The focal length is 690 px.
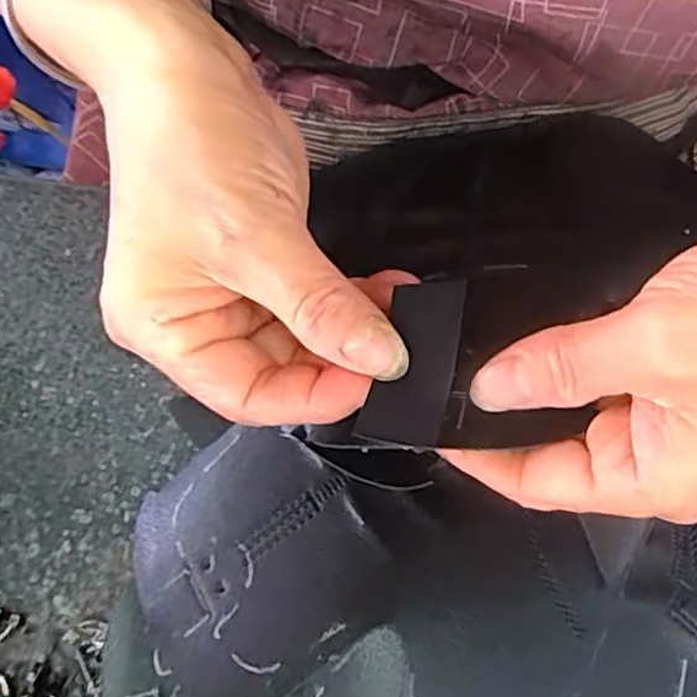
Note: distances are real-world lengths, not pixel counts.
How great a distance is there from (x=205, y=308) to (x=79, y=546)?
10.7 centimetres

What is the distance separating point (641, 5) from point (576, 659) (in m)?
0.192

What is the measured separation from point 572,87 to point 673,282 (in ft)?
0.400

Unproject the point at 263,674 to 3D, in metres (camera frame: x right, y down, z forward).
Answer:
(-0.020, 0.088, 0.194)

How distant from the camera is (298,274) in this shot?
0.589 feet

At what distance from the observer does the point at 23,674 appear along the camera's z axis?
0.773 feet

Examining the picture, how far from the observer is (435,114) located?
0.933ft

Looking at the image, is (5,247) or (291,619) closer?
(291,619)

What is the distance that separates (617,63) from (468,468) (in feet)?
0.460

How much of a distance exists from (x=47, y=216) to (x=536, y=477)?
0.701ft

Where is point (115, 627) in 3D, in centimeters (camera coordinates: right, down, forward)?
(-6.8, 8.7, 23.4)

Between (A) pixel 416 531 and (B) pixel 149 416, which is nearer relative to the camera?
(A) pixel 416 531

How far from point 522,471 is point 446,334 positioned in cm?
4.2

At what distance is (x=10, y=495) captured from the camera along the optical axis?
0.256m

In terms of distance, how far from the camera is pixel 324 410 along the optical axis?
0.185 m

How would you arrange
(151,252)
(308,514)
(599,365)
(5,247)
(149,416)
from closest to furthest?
(599,365) → (151,252) → (308,514) → (149,416) → (5,247)

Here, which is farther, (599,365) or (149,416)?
(149,416)

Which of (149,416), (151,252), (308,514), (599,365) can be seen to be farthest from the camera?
(149,416)

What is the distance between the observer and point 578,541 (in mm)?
195

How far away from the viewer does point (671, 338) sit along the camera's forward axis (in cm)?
13.7

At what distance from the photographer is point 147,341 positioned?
18.8cm

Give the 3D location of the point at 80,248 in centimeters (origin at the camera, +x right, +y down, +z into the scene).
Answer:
(-9.5, -3.8, 28.0)

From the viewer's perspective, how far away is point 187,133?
182 millimetres
